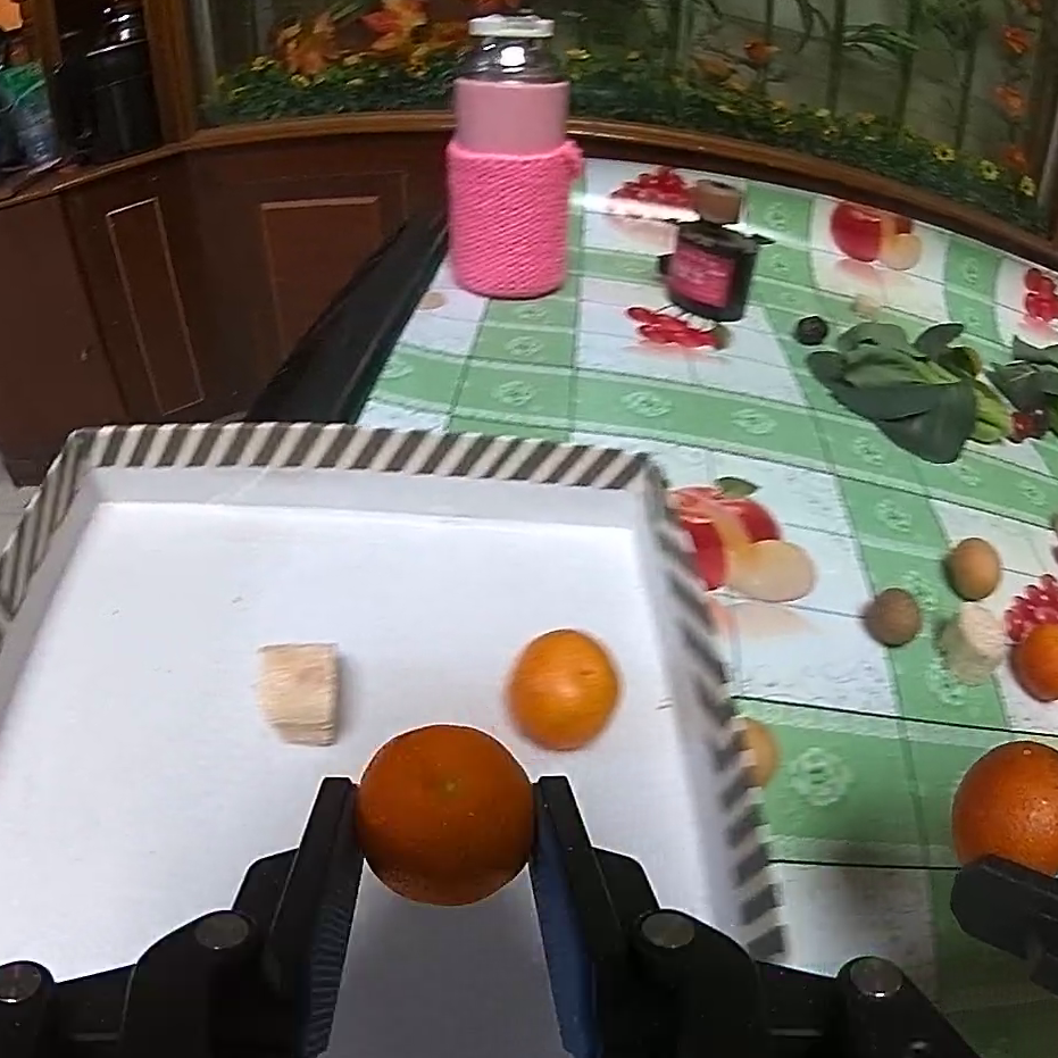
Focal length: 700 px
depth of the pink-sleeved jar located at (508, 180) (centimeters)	35
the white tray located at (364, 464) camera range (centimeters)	25
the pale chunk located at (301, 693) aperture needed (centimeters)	2
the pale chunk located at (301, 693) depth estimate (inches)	7
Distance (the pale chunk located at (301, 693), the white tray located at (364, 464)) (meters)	0.10
